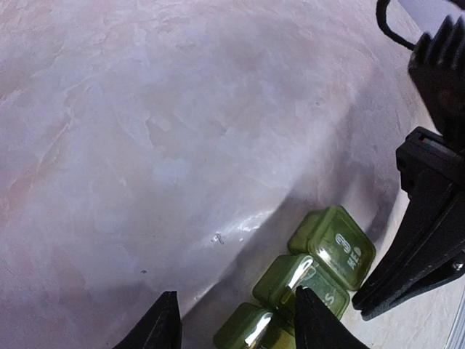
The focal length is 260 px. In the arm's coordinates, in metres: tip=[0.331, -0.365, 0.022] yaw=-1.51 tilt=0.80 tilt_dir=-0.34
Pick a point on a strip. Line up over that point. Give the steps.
Strip: at (330, 251)
Spot straight below the gripper: (222, 295)
Offset right in the image ~ 0.043 m
Offset up in the image ~ 0.018 m
Image right, in the arm's axes = (cos(yaw), sin(yaw)) = (cos(-1.51), sin(-1.51)) = (0.061, -0.998)
Image up, in the arm's axes = (-sin(yaw), cos(yaw)) = (0.998, 0.061)
Move = offset right * image right + offset up * image up = 0.043 * (0.061, -0.998) + 0.018 * (0.998, 0.061) = (0.021, -0.042) m
Goal = tip + move = (0.331, -0.365) + (0.021, -0.042) = (0.352, -0.407) m
Distance to move = sqrt(0.021**2 + (-0.042)**2) = 0.047 m
Lined up to begin with (within 0.02 m)? 0.047 >= 0.02, so no
